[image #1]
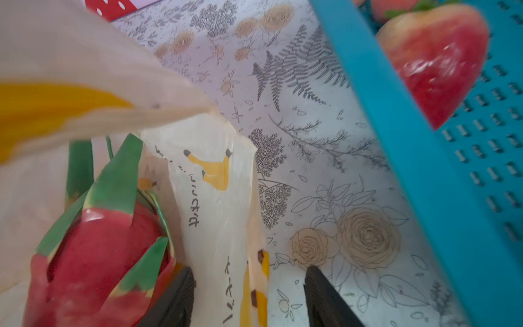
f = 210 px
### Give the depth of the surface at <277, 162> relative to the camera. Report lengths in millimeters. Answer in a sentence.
It's 190 mm away.

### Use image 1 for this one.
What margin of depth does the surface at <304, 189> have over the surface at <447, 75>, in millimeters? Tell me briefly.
49 mm.

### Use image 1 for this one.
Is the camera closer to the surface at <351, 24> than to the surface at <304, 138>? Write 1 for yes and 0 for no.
1

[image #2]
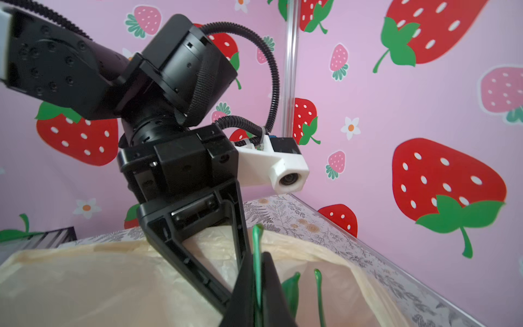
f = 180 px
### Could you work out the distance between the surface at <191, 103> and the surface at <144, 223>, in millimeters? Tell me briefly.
About 100 mm apart.

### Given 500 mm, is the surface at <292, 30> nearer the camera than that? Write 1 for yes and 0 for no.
0

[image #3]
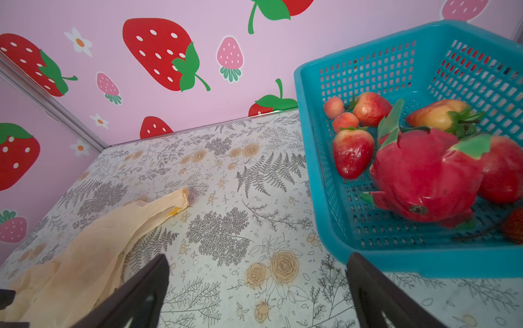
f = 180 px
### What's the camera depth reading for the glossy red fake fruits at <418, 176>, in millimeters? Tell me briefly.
Roughly 178 mm.

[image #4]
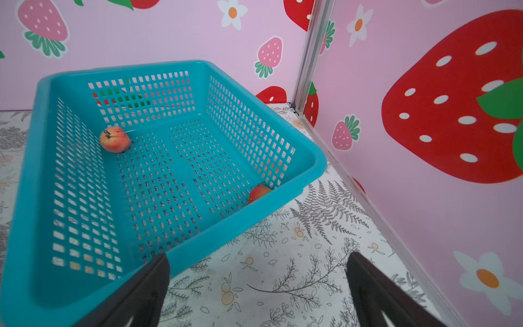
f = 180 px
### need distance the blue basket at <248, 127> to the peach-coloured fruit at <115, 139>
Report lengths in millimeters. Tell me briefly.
Best guess: 217 mm.

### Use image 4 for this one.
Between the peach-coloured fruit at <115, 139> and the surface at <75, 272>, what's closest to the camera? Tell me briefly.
The surface at <75, 272>.

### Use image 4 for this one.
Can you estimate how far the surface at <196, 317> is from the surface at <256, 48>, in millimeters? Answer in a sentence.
It comes to 494 mm.

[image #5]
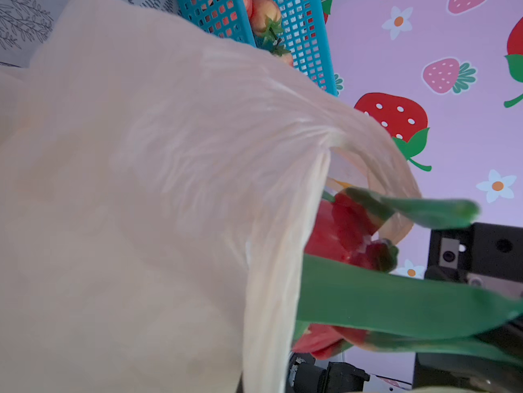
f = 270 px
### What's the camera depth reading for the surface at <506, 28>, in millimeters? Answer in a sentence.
The depth is 517 mm.

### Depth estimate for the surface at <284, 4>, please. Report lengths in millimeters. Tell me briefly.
Looks like 474 mm.

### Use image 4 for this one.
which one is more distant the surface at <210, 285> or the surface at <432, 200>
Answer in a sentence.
My answer is the surface at <432, 200>.

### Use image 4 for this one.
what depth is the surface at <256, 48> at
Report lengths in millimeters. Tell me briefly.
Roughly 457 mm from the viewpoint.

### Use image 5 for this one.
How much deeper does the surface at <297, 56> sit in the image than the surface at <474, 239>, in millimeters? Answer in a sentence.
The surface at <297, 56> is farther by 356 mm.

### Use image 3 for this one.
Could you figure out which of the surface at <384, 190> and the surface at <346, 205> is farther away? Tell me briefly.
Looks like the surface at <346, 205>.

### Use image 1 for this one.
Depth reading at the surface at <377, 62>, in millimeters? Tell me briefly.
73 mm, roughly.

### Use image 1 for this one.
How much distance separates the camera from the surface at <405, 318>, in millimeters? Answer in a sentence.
It's about 131 mm away.

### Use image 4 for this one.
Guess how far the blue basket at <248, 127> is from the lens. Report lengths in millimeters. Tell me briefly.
About 306 mm from the camera.

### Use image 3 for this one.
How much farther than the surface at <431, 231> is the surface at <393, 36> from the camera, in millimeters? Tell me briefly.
Just about 109 mm.

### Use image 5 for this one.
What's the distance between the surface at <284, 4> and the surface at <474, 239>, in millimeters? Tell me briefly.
roughly 472 mm

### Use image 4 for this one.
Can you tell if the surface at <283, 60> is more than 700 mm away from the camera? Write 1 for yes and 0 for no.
0

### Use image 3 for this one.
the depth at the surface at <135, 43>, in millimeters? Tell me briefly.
Roughly 455 mm.

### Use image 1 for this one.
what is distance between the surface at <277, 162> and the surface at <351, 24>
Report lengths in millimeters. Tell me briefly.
122 mm or so.

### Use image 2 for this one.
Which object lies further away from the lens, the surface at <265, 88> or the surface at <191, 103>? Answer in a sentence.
I'd go with the surface at <265, 88>.

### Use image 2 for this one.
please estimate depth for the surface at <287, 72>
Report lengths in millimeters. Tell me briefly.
Estimated at 722 mm.

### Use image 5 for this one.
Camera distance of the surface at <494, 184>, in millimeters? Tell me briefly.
About 560 mm.

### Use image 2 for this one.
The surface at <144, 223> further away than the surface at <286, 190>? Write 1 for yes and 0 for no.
0

